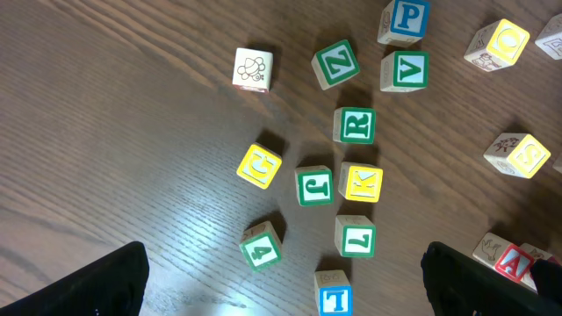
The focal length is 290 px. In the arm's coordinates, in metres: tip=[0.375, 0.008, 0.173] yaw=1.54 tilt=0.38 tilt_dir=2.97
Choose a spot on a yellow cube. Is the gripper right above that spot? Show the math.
Yellow cube: at (260, 165)
Spot straight below the gripper: (271, 183)
Offset right in the picture ≈ -0.010 m
Offset up in the picture ≈ 0.016 m
Picture right, in the arm's axes = (cos(yaw), sin(yaw)) = (cos(1.54), sin(1.54)) = (0.031, 1.000)
Picture up, in the arm's axes = (-sin(yaw), cos(yaw)) = (-1.000, 0.031)
Move = offset right · picture right + offset up · picture up = -0.010 · (0.031, 1.000) + 0.016 · (-1.000, 0.031) = (-0.016, -0.010) m
New position = tip + move = (0.375, 0.008) + (-0.016, -0.010) = (0.359, -0.002) m
Distance to move = √((-0.016)² + (-0.010)²) = 0.019 m
Lined up (within 0.02 m)? 0.019 < 0.02, so yes
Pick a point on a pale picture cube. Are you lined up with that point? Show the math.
Pale picture cube: at (255, 61)
Spot straight below the gripper: (271, 183)
Offset right in the picture ≈ -0.015 m
Offset up in the picture ≈ 0.103 m
Picture right, in the arm's axes = (cos(yaw), sin(yaw)) = (cos(1.54), sin(1.54)) = (0.031, 1.000)
Picture up, in the arm's axes = (-sin(yaw), cos(yaw)) = (-1.000, 0.031)
Move = offset right · picture right + offset up · picture up = -0.015 · (0.031, 1.000) + 0.103 · (-1.000, 0.031) = (-0.103, -0.012) m
New position = tip + move = (0.375, 0.008) + (-0.103, -0.012) = (0.272, -0.004) m
Distance to move = √((-0.103)² + (-0.012)²) = 0.104 m
Lined up (within 0.02 m)? 0.104 ≥ 0.02, so no
